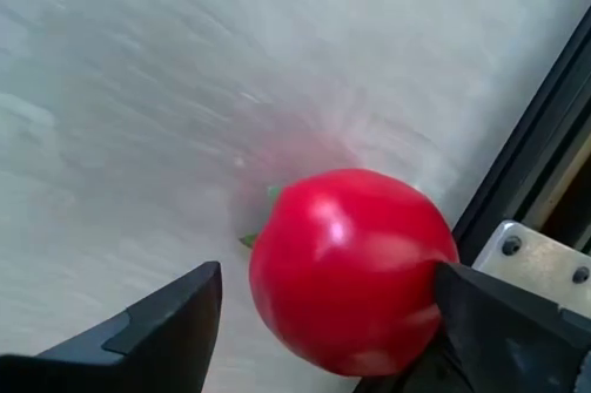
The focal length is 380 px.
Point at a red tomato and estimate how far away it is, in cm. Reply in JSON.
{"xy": [350, 270], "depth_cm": 10.9}
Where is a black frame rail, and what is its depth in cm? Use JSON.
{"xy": [575, 129], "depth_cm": 16.7}
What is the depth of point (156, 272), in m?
0.155
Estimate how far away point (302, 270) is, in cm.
11.3
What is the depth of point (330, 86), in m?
0.145
